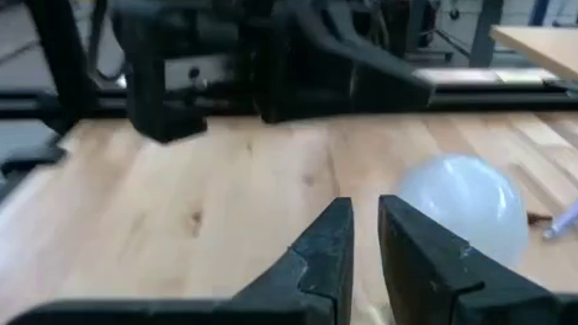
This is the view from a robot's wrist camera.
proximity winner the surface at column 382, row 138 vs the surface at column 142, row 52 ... the surface at column 142, row 52
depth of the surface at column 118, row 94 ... 57.5 cm
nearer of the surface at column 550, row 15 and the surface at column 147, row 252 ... the surface at column 147, row 252
